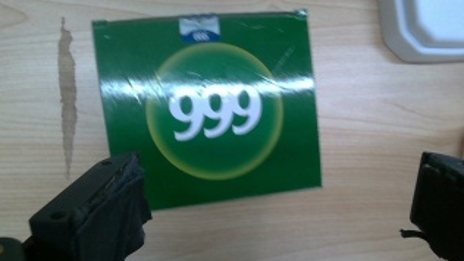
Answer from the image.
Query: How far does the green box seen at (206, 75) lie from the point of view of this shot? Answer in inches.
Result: 4.9 inches from the camera.
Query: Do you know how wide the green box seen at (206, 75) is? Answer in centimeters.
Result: 8.3 centimeters or so.
